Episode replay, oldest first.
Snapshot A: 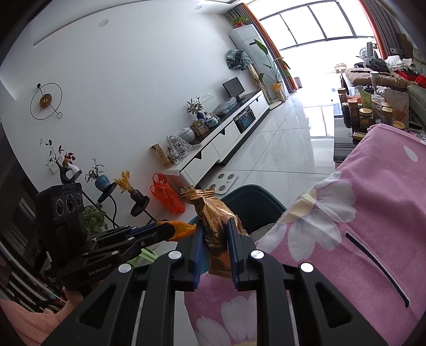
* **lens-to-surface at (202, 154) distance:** 1.7 m.
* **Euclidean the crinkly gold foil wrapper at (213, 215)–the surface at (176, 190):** 1.6 m.
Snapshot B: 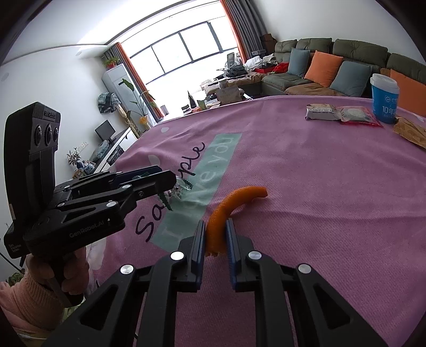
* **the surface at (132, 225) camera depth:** 0.2 m.
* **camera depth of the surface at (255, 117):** 0.3 m.
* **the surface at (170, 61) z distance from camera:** 3.7 m.
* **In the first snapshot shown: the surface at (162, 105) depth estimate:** 1.7 m.
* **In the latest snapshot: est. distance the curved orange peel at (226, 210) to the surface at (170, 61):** 5.2 m.
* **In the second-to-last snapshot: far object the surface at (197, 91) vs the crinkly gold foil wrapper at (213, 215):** The surface at (197, 91).
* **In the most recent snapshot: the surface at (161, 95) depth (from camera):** 4.1 m.
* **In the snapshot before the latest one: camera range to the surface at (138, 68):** 1.4 m.
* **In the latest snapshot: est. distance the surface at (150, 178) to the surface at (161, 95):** 4.9 m.
